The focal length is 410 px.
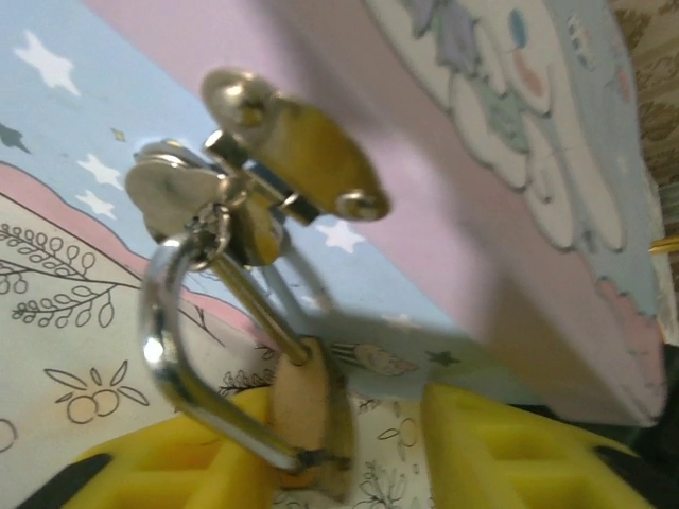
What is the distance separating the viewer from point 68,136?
6.1cm

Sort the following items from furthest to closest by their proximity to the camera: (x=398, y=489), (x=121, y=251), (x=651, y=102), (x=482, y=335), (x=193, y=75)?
(x=651, y=102) → (x=398, y=489) → (x=121, y=251) → (x=482, y=335) → (x=193, y=75)

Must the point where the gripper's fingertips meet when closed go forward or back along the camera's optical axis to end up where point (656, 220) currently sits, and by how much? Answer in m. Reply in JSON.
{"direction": "forward", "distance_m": 0.438}

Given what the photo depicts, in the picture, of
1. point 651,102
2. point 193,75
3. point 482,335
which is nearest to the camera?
point 193,75

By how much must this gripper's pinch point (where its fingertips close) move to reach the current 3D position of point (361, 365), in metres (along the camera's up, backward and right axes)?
(0.009, -0.002, 0.002)

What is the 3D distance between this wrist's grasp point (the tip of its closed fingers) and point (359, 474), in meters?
0.038

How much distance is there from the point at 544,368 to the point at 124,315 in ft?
0.268

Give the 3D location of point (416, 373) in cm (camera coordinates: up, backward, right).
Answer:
(-2.6, -9.2, 1.6)

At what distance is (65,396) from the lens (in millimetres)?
77

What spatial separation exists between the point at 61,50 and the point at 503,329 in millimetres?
69

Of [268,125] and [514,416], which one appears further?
[514,416]

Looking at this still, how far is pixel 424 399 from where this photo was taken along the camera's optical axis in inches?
3.54

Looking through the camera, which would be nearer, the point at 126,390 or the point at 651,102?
the point at 126,390

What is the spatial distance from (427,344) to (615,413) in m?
0.034

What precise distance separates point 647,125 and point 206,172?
2.152ft

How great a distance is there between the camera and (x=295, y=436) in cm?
7.7

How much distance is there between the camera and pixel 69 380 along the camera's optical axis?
0.254 ft

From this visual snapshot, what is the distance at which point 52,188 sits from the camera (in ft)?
0.253

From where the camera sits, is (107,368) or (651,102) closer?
(107,368)

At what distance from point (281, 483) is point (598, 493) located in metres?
0.056

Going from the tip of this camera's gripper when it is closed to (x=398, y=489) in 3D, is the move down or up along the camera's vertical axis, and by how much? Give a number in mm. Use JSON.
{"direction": "down", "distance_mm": 39}

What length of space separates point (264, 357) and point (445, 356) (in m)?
0.048

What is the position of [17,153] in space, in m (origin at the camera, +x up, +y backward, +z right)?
(0.018, -0.070, -0.056)

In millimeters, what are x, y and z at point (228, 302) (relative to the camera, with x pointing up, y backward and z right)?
(-11, -92, -26)

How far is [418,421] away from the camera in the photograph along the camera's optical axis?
0.141m

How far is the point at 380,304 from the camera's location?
7.2 cm

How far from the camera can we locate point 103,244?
0.284 ft
